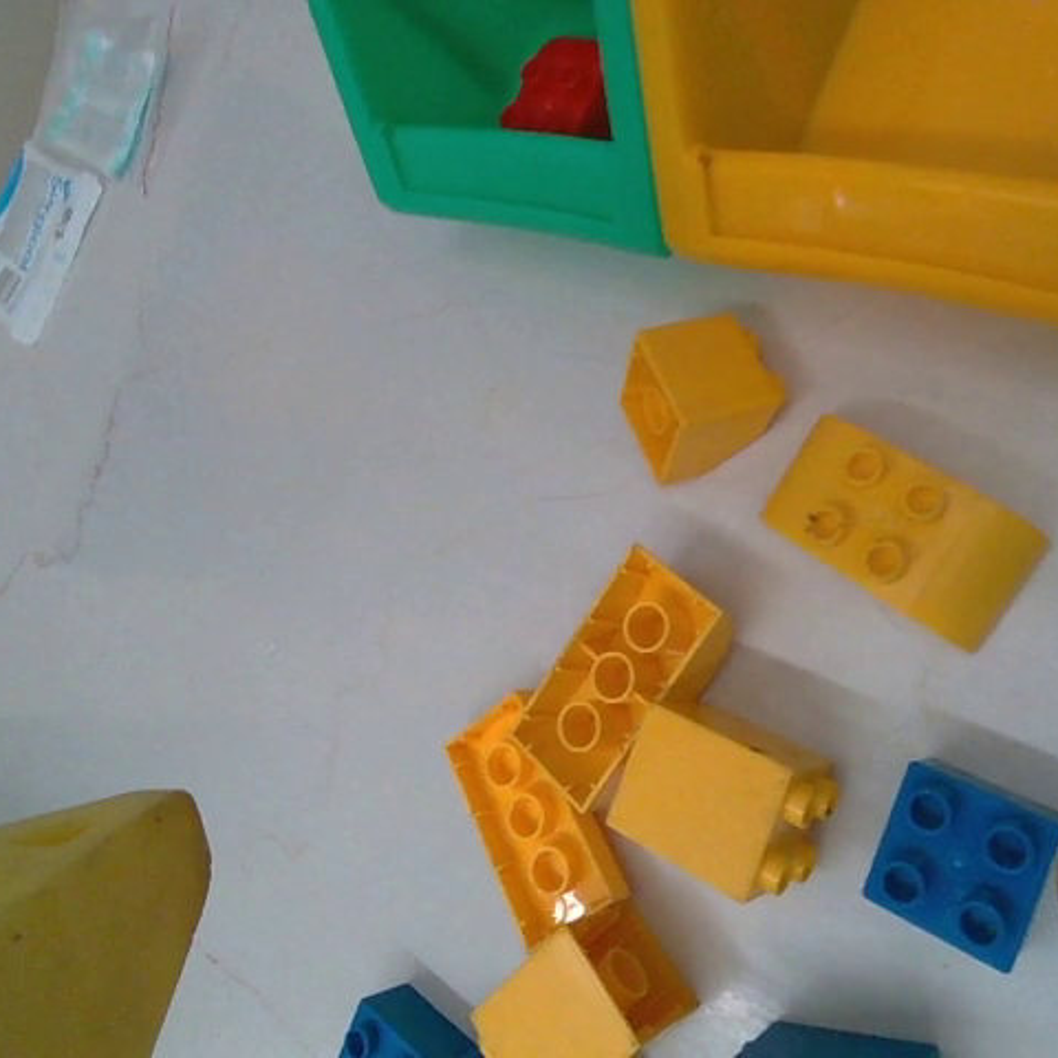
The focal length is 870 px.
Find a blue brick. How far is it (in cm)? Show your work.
Position in the image: (966, 854)
Edge pixels: (932, 934), (994, 788)
Size in the image = √((994 − 932)² + (934 − 788)²) = 159 px
True size ≈ 3.3 cm
Distance from the camera = focal length × true size / size in the image = 870 × 3.3 / 159 = 18.1 cm
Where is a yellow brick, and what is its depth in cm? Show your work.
Position in the image: (893, 523)
Edge pixels: (795, 462), (1013, 596)
Size in the image = √((1013 − 795)² + (596 − 462)²) = 256 px
True size ≈ 5.9 cm
Distance from the camera = focal length × true size / size in the image = 870 × 5.9 / 256 = 20.1 cm
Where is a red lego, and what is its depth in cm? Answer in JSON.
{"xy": [560, 100], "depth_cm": 27.1}
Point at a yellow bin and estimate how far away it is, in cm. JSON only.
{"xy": [1010, 155], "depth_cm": 21.4}
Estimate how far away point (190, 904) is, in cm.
9.3
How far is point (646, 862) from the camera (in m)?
0.234
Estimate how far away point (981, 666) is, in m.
0.200
